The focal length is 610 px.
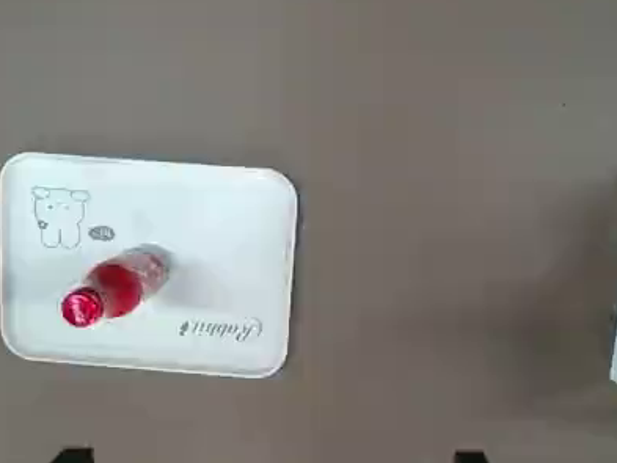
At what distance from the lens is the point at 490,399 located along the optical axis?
0.647 meters

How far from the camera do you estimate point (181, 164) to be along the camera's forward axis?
24.61 inches

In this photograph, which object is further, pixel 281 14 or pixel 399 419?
pixel 399 419

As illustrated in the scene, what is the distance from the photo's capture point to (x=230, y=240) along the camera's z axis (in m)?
0.631

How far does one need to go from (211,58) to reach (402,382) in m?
0.389

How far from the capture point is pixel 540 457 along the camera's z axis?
25.71 inches

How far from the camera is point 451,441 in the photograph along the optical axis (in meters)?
0.653

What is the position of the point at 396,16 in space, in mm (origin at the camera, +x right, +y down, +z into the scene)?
(86, -210, 606)

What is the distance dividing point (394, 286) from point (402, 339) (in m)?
0.059

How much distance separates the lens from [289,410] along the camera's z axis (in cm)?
65.3

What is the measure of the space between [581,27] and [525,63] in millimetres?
64

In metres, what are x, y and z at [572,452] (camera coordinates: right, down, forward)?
(0.289, 0.243, 0.652)

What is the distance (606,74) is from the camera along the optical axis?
607 mm

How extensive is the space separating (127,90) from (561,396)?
0.556 meters

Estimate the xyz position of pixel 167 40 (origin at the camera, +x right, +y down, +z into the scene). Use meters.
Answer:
(-0.140, -0.189, 0.613)

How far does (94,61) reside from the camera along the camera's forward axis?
0.617 m

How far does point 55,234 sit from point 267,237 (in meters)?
0.222

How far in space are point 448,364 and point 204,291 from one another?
27.0 centimetres

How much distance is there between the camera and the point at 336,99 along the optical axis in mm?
616

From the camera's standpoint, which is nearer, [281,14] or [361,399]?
[281,14]
